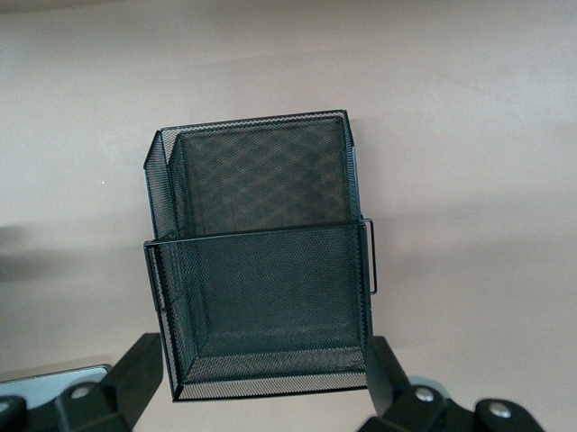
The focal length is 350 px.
is the basket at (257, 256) on the gripper's right side
(yes/no) -> no
find the forward offset of the basket from the fingertips along the gripper's pointing direction -> 14.8 inches
